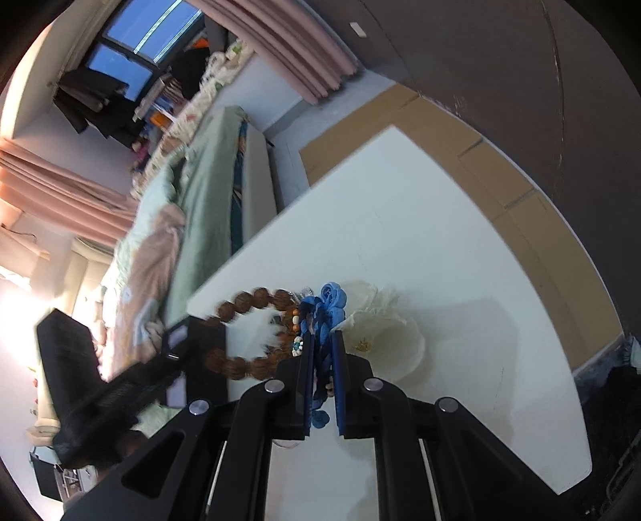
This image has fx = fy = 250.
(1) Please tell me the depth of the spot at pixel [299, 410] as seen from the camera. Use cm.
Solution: 7.0
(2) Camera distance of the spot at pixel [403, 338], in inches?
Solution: 5.9
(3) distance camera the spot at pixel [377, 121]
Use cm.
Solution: 95.3
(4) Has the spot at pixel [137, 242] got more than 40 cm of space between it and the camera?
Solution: Yes
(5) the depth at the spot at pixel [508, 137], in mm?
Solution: 461
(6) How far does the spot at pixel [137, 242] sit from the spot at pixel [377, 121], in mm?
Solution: 1193
